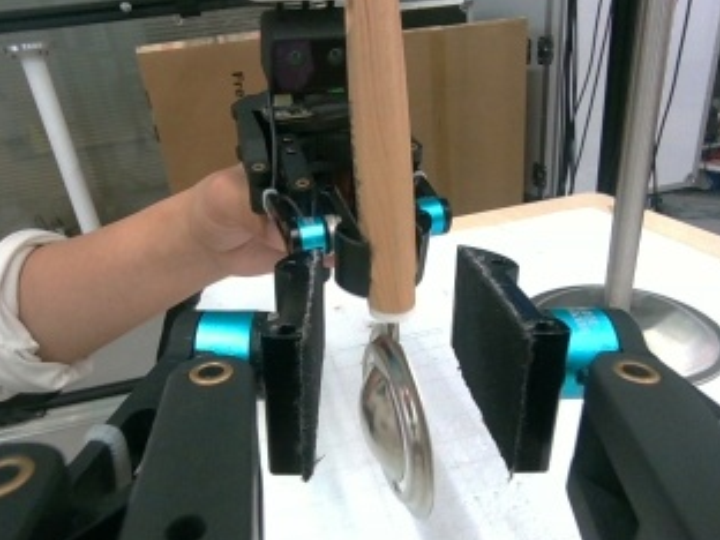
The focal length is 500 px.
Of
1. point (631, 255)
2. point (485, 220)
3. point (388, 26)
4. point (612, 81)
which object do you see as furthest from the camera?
point (612, 81)

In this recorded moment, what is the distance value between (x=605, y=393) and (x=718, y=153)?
3035 millimetres

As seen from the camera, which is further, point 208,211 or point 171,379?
point 208,211

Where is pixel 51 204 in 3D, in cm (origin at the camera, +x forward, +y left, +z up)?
(209.6, 132.7, 28.4)

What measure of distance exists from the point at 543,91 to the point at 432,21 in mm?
522

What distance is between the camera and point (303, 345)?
0.076 meters

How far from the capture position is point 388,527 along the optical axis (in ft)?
0.841

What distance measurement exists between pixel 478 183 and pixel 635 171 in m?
1.702

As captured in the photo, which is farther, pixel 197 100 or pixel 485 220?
pixel 197 100

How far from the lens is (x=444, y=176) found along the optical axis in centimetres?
194.5

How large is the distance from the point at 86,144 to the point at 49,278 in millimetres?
2271

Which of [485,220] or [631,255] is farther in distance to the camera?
[485,220]

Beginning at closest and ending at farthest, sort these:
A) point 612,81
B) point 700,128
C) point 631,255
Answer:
point 631,255, point 612,81, point 700,128

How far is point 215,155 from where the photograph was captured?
5.838 feet

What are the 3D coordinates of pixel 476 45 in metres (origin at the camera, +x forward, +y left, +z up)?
(1.782, -0.409, 0.793)

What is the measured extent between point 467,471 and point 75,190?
80.54 inches

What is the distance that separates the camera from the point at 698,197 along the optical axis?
8.003ft

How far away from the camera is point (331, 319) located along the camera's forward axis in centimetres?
45.7

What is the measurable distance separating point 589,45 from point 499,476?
1346mm

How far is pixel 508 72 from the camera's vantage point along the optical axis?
1853 mm

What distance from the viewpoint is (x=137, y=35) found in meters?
2.125

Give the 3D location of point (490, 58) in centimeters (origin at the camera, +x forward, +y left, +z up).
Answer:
(181.4, -46.5, 75.7)

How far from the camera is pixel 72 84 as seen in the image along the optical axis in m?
2.136
